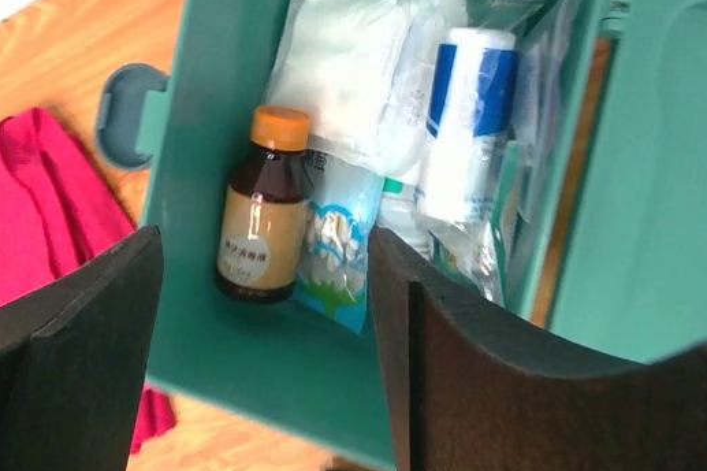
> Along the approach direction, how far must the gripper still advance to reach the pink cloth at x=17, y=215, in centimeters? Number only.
14.7
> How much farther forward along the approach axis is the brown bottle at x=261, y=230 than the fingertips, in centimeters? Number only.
8.6
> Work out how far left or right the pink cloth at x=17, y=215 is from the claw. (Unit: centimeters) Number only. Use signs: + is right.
-17.6
